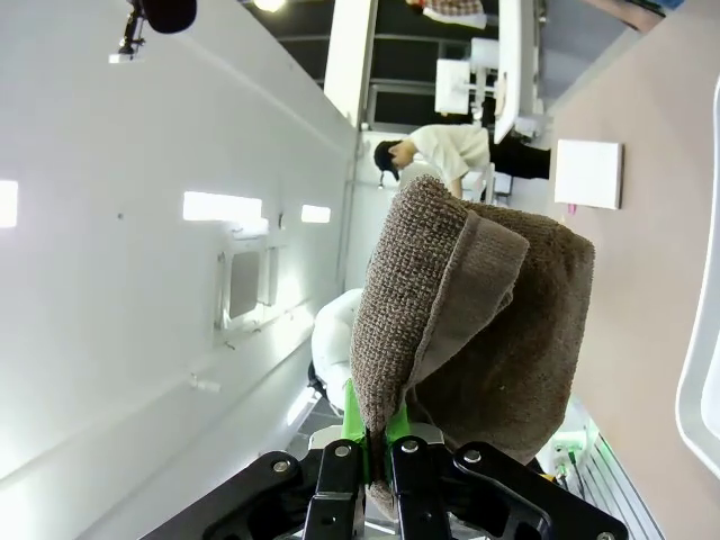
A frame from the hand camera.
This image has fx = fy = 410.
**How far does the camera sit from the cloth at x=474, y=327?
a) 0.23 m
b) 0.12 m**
b) 0.12 m

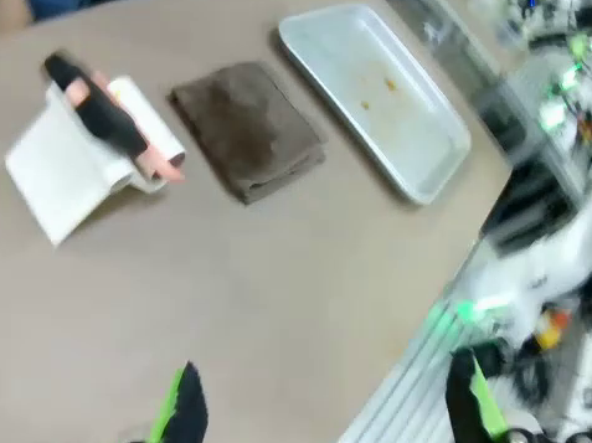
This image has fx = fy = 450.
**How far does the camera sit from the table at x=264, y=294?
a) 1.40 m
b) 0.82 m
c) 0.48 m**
c) 0.48 m

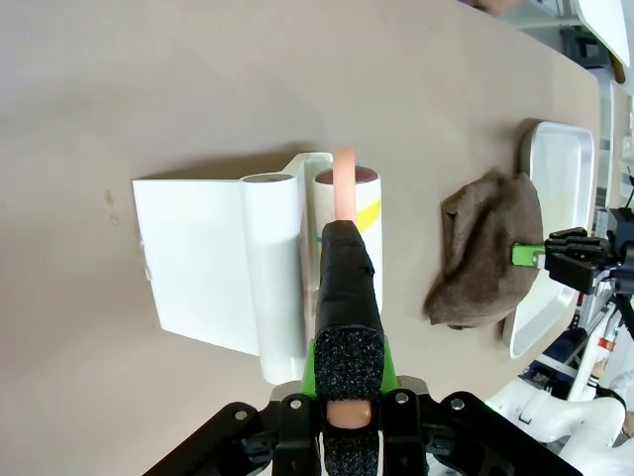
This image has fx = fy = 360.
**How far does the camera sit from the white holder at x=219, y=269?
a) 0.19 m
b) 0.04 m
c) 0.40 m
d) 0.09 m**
a) 0.19 m

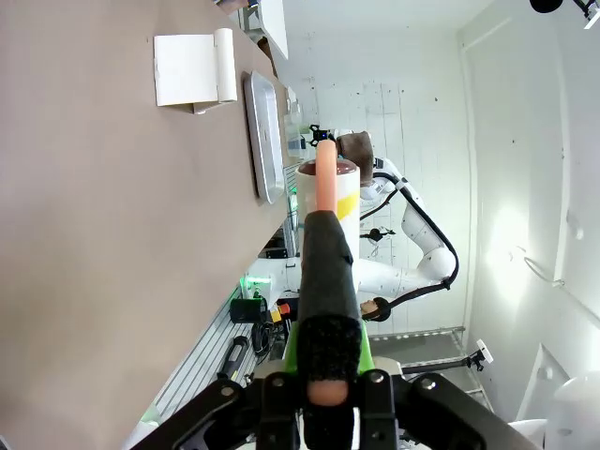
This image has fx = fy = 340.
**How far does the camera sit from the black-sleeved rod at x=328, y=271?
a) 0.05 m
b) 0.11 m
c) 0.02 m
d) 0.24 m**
b) 0.11 m

